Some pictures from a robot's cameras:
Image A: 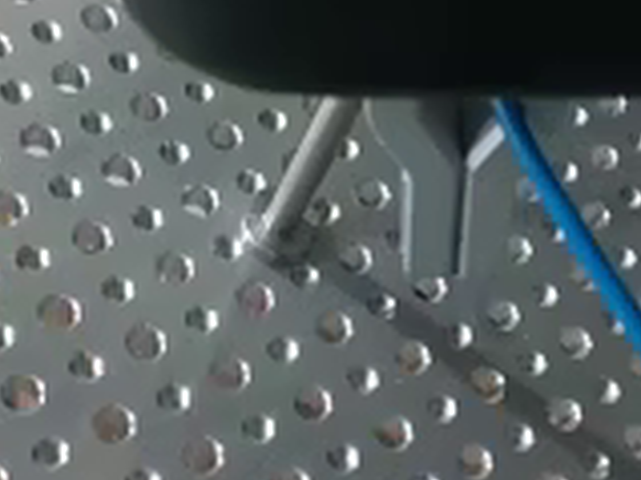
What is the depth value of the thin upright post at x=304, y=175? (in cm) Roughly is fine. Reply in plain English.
The thin upright post at x=304, y=175 appears at a camera distance of 27 cm.
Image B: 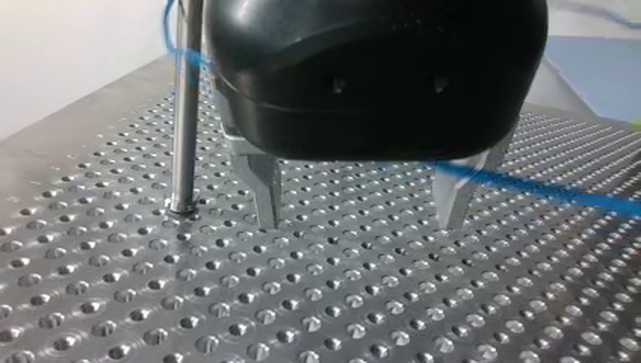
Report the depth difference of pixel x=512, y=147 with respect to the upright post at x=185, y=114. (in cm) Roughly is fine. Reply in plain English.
From the viewpoint, pixel x=512, y=147 is farther than the upright post at x=185, y=114 by approximately 25 cm.
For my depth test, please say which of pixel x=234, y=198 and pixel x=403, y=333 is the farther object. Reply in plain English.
Out of pixel x=234, y=198 and pixel x=403, y=333, the one further from the camera is pixel x=234, y=198.
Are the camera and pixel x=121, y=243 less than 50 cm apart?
Yes
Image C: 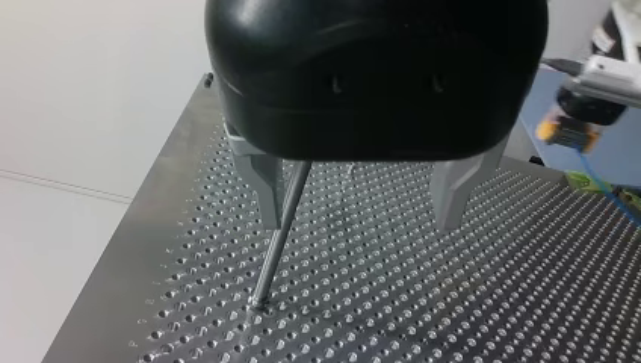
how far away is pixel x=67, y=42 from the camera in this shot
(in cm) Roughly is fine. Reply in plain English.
Pixel x=67, y=42 is at a depth of 117 cm.
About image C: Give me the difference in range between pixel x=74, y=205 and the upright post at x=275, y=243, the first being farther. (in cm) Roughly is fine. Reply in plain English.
The extra depth of pixel x=74, y=205 over the upright post at x=275, y=243 is 103 cm.
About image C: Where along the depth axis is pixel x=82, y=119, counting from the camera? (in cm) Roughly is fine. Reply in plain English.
Pixel x=82, y=119 appears at a camera distance of 129 cm.
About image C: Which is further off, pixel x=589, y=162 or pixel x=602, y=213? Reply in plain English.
Of pixel x=589, y=162 and pixel x=602, y=213, the one with the larger depth is pixel x=589, y=162.
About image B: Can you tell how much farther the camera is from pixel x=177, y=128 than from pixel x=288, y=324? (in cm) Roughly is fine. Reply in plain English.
The distance from the camera to pixel x=177, y=128 minus the distance to pixel x=288, y=324 comes out to 4 cm.
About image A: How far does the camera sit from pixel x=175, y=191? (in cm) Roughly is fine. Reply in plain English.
As far as I can tell, pixel x=175, y=191 is 29 cm from the camera.
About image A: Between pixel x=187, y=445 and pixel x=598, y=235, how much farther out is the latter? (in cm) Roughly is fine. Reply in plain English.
Relative to the camera, pixel x=598, y=235 is deeper than pixel x=187, y=445 by 5 cm.
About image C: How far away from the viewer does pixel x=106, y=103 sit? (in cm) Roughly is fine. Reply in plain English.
The photo places pixel x=106, y=103 at a depth of 126 cm.
